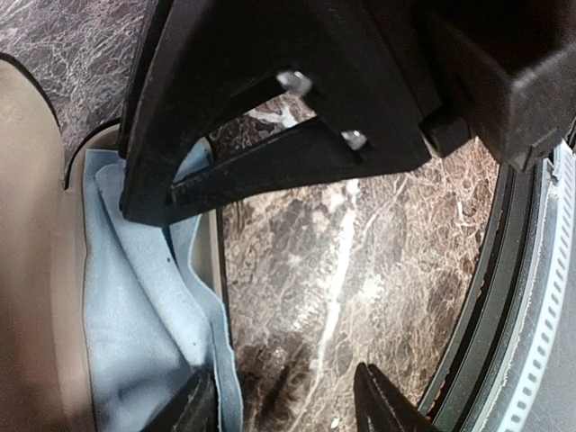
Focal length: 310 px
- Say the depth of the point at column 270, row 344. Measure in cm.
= 11.8
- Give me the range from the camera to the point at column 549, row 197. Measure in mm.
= 189
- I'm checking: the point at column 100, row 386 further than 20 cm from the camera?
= No.
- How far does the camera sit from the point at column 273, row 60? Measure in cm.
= 3.6
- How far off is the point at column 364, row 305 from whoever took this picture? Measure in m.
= 0.131
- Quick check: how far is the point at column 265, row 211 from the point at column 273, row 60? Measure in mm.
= 94
